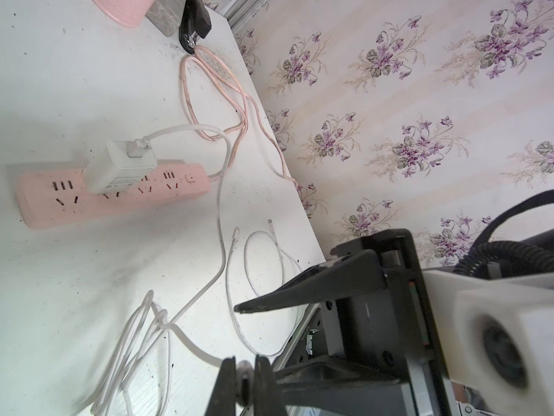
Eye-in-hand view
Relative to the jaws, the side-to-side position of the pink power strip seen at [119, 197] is 13.6 cm left.
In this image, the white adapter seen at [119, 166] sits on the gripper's left.
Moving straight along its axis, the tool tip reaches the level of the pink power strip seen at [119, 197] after 20.2 cm.
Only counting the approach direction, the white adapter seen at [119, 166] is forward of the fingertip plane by 16.3 cm.
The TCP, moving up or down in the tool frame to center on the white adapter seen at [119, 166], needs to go 2.4 cm up.
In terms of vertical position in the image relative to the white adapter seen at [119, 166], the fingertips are further down.
